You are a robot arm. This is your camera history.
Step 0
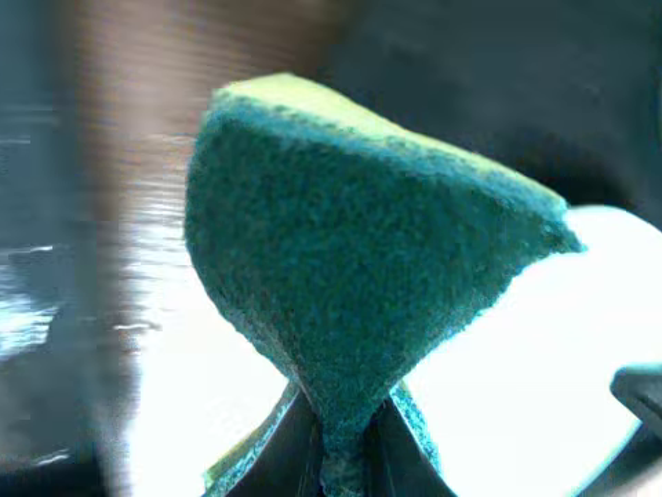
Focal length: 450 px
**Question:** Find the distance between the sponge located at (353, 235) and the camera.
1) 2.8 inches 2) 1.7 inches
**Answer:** 1)

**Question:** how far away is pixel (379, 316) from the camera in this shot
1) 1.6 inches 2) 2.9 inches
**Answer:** 2)

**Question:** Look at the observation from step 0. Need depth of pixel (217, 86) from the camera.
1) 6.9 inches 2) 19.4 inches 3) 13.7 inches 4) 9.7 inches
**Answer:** 1)

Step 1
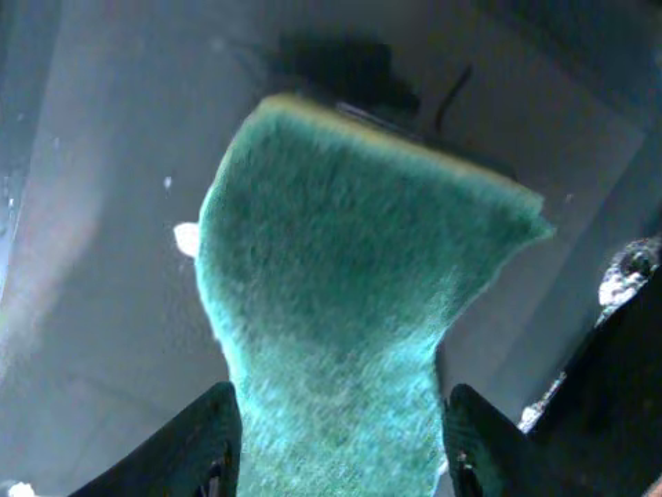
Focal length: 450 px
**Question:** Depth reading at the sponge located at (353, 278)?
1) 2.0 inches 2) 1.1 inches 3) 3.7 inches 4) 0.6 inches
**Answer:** 3)

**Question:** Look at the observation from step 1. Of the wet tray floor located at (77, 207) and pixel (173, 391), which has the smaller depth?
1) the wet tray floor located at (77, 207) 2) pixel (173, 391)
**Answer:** 1)

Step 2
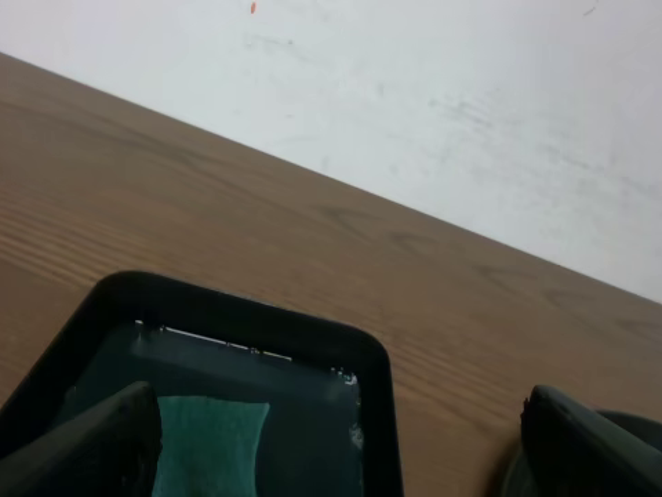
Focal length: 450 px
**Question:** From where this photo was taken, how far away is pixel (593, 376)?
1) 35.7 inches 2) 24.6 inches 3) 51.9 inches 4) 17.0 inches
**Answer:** 4)

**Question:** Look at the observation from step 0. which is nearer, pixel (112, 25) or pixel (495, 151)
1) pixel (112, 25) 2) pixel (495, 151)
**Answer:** 1)

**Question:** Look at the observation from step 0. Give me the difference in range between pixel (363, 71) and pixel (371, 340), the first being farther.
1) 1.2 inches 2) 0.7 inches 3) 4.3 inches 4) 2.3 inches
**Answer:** 3)

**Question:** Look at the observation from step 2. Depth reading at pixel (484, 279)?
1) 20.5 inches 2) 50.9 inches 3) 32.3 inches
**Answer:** 1)

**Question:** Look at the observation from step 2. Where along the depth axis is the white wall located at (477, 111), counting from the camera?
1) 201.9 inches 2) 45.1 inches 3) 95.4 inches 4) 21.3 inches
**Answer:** 4)

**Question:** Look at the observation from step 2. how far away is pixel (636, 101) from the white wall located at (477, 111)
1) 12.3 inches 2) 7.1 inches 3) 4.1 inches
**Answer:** 2)

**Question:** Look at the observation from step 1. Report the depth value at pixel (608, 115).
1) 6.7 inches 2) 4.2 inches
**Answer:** 2)

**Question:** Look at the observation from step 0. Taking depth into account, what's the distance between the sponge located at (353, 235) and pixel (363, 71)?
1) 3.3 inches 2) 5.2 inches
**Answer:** 2)

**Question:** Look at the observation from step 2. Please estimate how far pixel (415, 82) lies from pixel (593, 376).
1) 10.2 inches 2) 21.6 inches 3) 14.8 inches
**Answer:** 3)

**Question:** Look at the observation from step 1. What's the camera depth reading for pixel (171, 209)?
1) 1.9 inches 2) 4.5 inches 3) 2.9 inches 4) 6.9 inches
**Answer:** 2)

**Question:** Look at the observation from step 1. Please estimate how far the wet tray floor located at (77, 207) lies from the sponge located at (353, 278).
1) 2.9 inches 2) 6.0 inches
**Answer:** 1)

